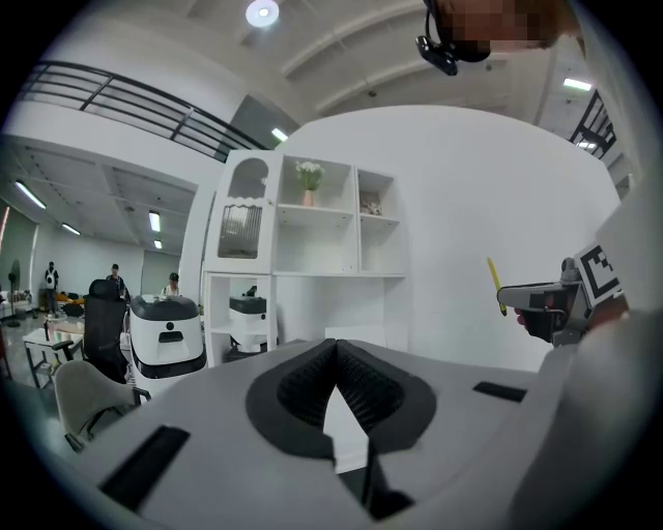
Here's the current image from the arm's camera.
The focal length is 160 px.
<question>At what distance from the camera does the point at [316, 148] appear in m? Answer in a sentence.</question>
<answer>That's 1.710 m.</answer>
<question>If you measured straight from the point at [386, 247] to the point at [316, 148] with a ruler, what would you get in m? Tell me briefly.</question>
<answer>Best guess: 1.634 m.</answer>
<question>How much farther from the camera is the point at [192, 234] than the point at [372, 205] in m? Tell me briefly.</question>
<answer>0.444 m.</answer>
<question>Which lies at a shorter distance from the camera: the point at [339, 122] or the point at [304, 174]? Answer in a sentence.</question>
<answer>The point at [304, 174] is nearer.</answer>
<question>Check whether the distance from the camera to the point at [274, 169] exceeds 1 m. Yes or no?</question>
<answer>No.</answer>
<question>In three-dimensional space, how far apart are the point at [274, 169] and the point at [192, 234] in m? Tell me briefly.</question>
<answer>Around 1.606 m.</answer>
